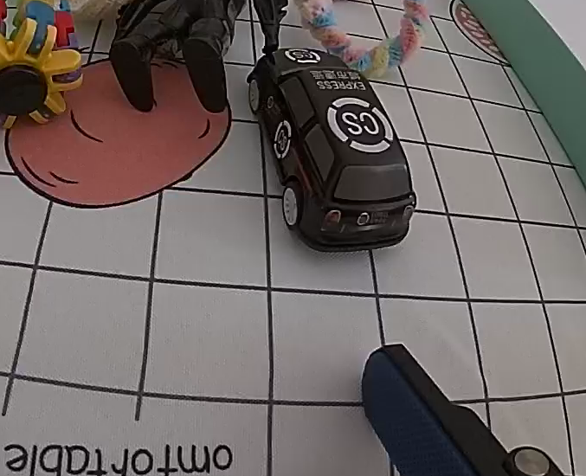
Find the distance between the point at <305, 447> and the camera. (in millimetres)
114

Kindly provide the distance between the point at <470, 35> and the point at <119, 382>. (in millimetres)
216

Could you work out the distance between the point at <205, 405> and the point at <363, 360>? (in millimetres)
40

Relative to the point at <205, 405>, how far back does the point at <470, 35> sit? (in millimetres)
120

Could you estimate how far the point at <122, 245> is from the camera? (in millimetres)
131

